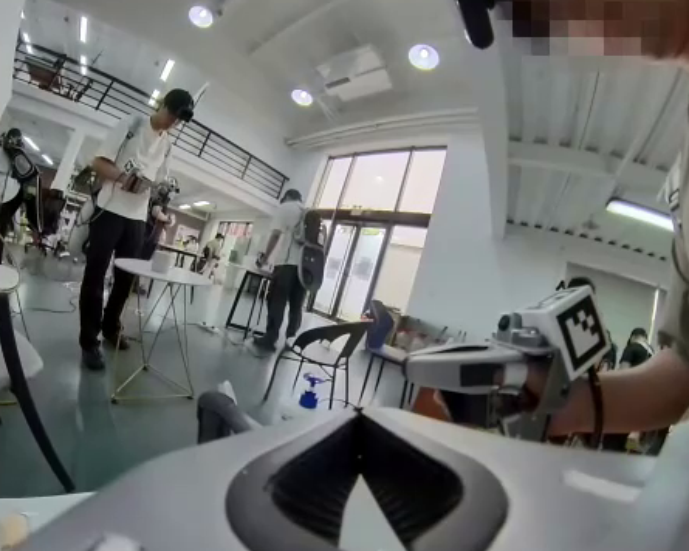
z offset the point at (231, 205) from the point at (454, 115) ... 2.13 meters.
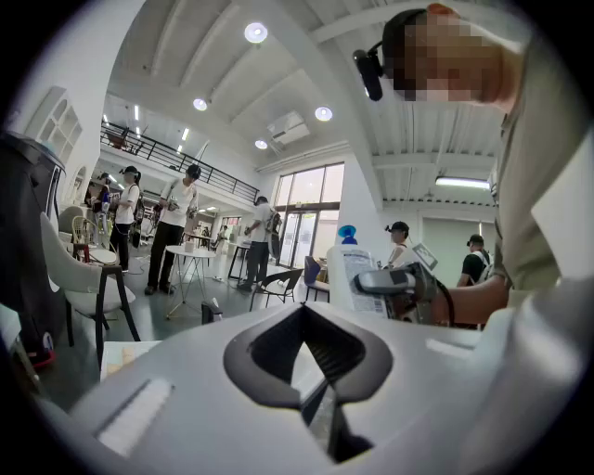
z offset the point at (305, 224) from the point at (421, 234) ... 2.31 meters.
